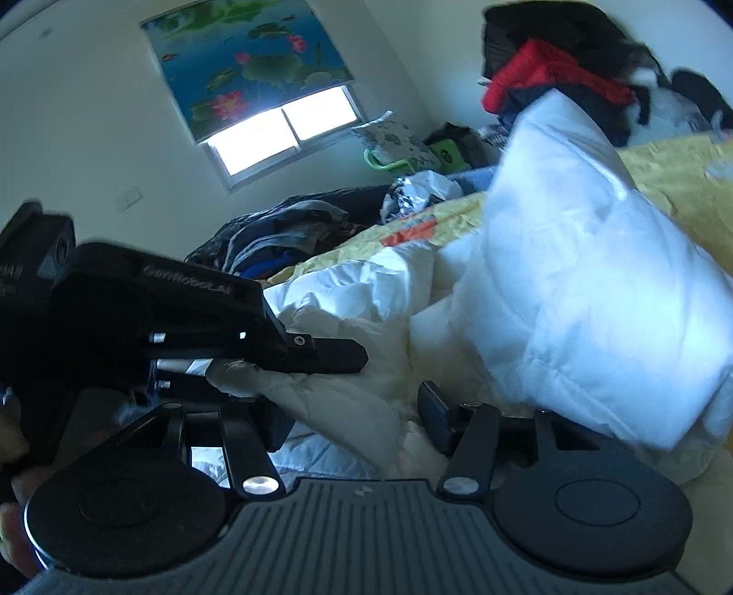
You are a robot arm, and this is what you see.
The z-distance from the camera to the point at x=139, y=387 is 4.6 in.
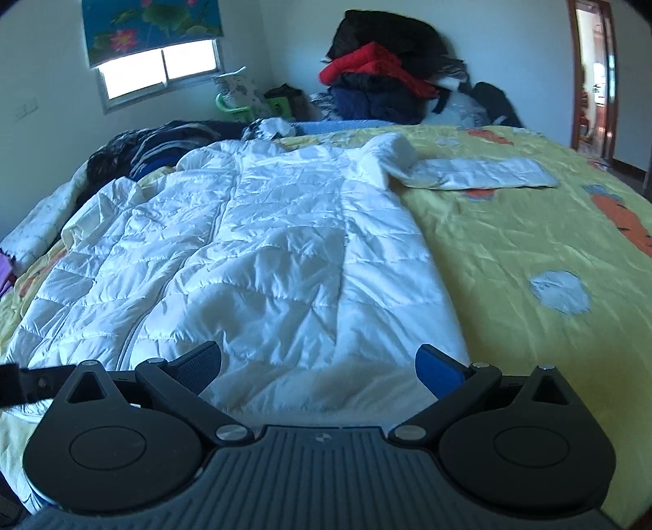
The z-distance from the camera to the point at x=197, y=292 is 8.8 in.
